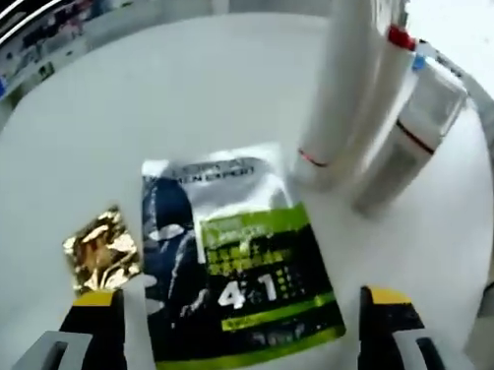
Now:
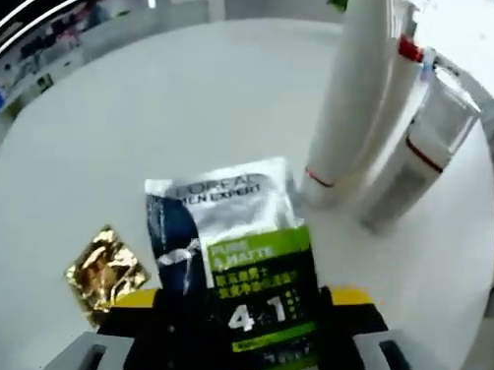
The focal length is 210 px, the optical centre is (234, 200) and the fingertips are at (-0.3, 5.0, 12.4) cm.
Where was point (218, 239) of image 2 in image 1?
[212, 217]
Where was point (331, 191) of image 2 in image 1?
[324, 171]
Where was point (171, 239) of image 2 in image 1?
[165, 216]
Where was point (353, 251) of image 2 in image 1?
[347, 233]
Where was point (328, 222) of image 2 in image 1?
[322, 204]
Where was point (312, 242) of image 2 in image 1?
[306, 222]
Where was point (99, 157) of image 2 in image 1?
[99, 142]
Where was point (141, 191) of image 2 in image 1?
[138, 172]
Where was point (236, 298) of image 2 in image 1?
[227, 274]
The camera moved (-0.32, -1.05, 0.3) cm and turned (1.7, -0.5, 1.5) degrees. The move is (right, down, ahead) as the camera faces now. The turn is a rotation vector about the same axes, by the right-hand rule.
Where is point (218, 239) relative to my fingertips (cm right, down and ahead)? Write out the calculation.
Same point in image 1: (212, 217)
Lens distortion: too large to triangulate
Depth ≈ 14.0 cm
Right of the camera = (x - centre x) * depth / focal length = (218 - 234) * 14.0 / 210 = -1.1 cm
Down from the camera = (y - centre y) * depth / focal length = (239 - 200) * 14.0 / 210 = 2.6 cm
Offset = (right, down, depth) - fingertips = (-1.1, 2.6, 14.0) - (-0.3, 5.0, 12.4) = (-0.8, -2.4, 1.6) cm
If I closed now, would that point be between the fingertips? no
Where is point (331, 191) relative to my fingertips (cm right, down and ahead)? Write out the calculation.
Same point in image 1: (324, 171)
Lens distortion: too large to triangulate
Depth ≈ 13.1 cm
Right of the camera ≈ 6.5 cm
Down from the camera ≈ -0.6 cm
Offset = (right, down, depth) - fingertips = (6.5, -0.6, 13.1) - (-0.3, 5.0, 12.4) = (6.8, -5.6, 0.7) cm
If I closed now, would that point be between the fingertips? no
